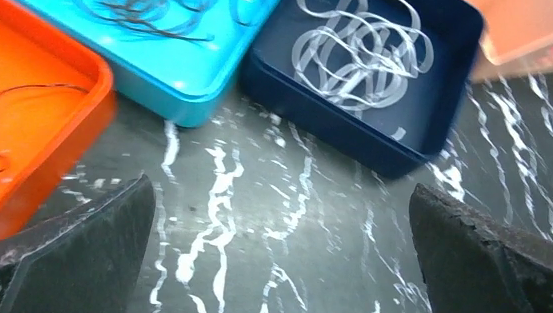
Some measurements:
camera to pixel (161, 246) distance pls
33.1 cm, roughly.

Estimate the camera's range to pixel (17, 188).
Its depth is about 26.9 cm.

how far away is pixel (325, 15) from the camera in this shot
Close to 42.8 cm.

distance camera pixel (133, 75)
About 31.7 cm from the camera.

